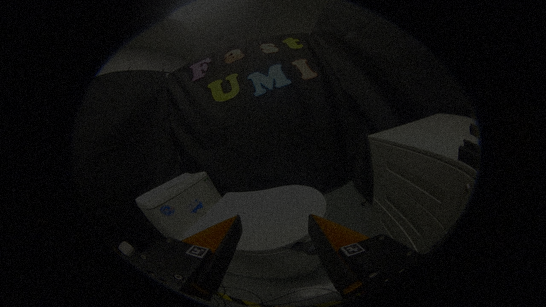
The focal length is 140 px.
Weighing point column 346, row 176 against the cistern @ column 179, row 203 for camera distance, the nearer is the cistern @ column 179, row 203.
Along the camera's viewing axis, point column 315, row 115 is 104.2 centimetres out.
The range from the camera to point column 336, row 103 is 99.3 centimetres.
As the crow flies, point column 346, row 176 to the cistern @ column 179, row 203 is 125.8 centimetres.
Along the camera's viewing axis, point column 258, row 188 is 112.9 centimetres out.
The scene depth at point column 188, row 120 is 95.9 centimetres.
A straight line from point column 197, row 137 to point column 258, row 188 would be 69.6 centimetres long.
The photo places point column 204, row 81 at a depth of 99.6 centimetres.
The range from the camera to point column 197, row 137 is 100.2 centimetres.
